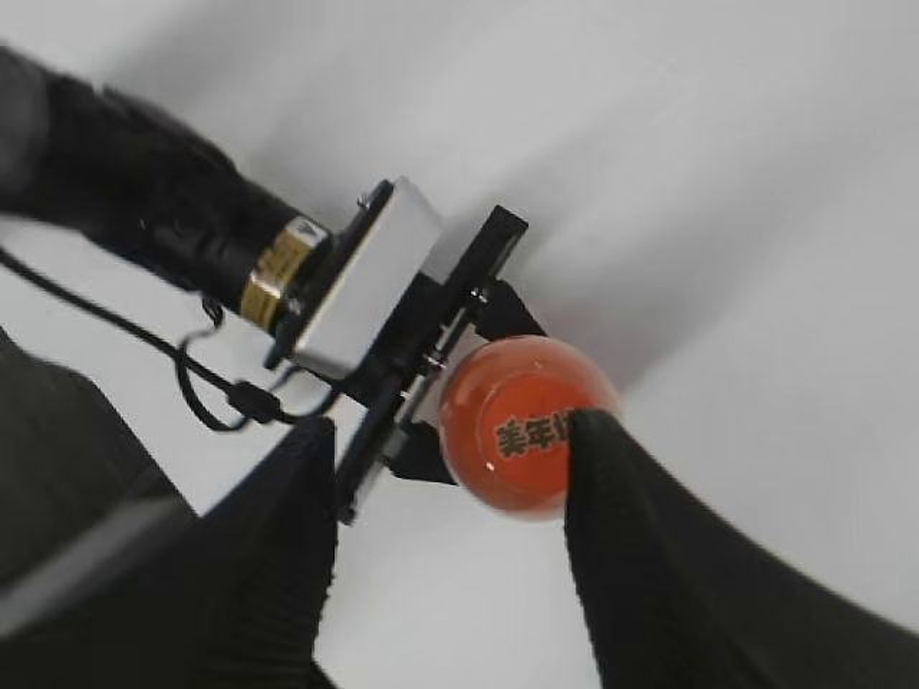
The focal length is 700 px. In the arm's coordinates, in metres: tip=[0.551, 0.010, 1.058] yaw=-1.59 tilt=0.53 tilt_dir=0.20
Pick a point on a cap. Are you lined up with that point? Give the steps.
Cap: at (520, 428)
Spot straight below the gripper: (480, 438)
Offset right in the picture ≈ 0.010 m
Offset up in the picture ≈ 0.002 m
Picture right, in the arm's axes = (cos(yaw), sin(yaw)) = (cos(-1.59), sin(-1.59)) = (-0.019, -1.000)
Picture up, in the arm's axes = (-sin(yaw), cos(yaw)) = (1.000, -0.019)
Move = offset right × picture right + offset up × picture up = 0.010 × (-0.019, -1.000) + 0.002 × (1.000, -0.019) = (0.002, -0.010) m
Goal = tip + move = (0.551, 0.010) + (0.002, -0.010) = (0.553, 0.000) m
Distance to move = √(0.002² + (-0.010)²) = 0.010 m
Lined up (within 0.02 m)? 0.010 < 0.02, so yes
